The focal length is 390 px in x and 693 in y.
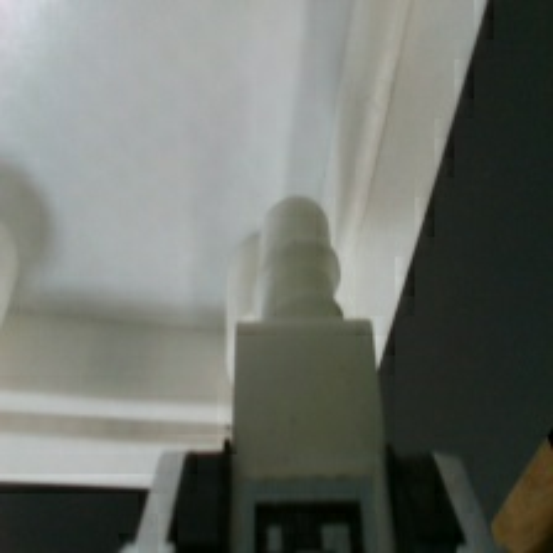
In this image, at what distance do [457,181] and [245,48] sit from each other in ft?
0.308

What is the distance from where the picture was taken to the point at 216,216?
154 mm

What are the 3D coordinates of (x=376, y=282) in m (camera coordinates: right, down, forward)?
(0.035, 0.002, 0.141)

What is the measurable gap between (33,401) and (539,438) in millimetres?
278

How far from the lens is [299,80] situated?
0.137 meters

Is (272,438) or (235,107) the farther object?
(235,107)

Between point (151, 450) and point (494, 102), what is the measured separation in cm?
16.1

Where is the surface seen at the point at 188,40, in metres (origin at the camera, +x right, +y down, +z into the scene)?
(-0.030, -0.043, 0.128)

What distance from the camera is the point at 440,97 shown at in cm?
11.5

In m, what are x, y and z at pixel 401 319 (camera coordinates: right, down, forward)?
(0.059, 0.013, 0.192)

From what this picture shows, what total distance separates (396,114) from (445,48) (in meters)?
0.016

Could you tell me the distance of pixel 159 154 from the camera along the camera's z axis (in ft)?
0.466

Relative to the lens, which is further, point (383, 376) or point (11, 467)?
point (383, 376)

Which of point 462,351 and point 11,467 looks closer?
point 11,467

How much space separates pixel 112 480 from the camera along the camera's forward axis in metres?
0.173

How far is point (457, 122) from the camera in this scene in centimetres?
15.2

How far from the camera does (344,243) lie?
132 millimetres

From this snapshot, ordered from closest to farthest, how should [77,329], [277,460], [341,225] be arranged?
[277,460]
[341,225]
[77,329]

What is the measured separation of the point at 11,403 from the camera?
0.152 metres

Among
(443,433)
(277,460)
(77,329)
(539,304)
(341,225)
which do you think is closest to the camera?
(277,460)

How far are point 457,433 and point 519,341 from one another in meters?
0.048

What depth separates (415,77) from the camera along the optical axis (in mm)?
112

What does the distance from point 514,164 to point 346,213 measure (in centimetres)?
8.4
